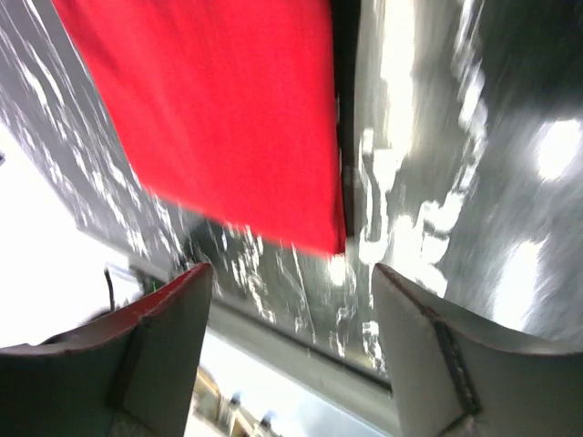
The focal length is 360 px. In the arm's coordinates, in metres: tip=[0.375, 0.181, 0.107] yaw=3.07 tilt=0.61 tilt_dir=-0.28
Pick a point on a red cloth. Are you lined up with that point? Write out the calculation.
Red cloth: pixel (215, 88)
Where the gripper would land if lowered vertically: (384, 162)
Error right in the picture ≈ -0.110 m
Error up in the picture ≈ 0.025 m
Picture right, in the arm's axes = (cos(yaw), sin(yaw)) = (cos(3.07), sin(3.07)) = (-0.997, 0.072)
Picture up, in the arm's axes = (-sin(yaw), cos(yaw)) = (-0.072, -0.997)
Move = error right · picture right + error up · picture up = -0.110 · (-0.997, 0.072) + 0.025 · (-0.072, -0.997) = (0.108, -0.033) m
Target = tip + move = (0.375, 0.181) + (0.108, -0.033) = (0.483, 0.148) m
Length of the move = √(0.108² + (-0.033)²) = 0.113 m
Lined up (within 0.02 m)? 0.113 ≥ 0.02, so no
